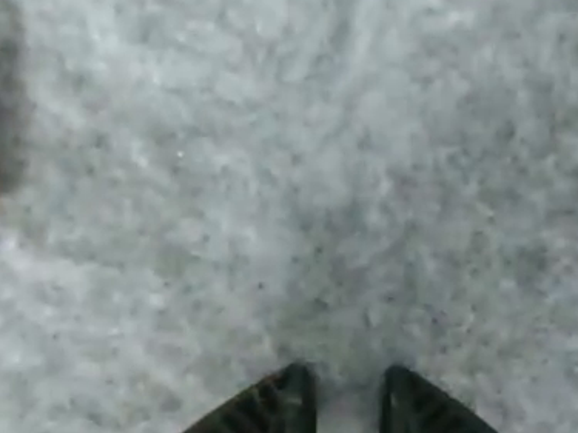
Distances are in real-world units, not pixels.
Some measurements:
<question>Determine the distance from the spot at pixel (256, 6) to the spot at pixel (80, 389).</question>
<answer>They're about 2.7 in apart.</answer>
<question>How far do you reckon the spot at pixel (418, 6) is from the spot at pixel (501, 190)?</question>
<answer>It comes to 1.2 in.</answer>
<question>Give me the range from the camera to the spot at pixel (418, 6).</question>
<answer>Roughly 4.1 in.</answer>
<question>Determine the distance from the spot at pixel (245, 23) to the spot at pixel (225, 256).</question>
<answer>My estimate is 1.4 in.</answer>
<question>distance from camera to the spot at pixel (245, 23)?</question>
<answer>It's 4.2 in away.</answer>
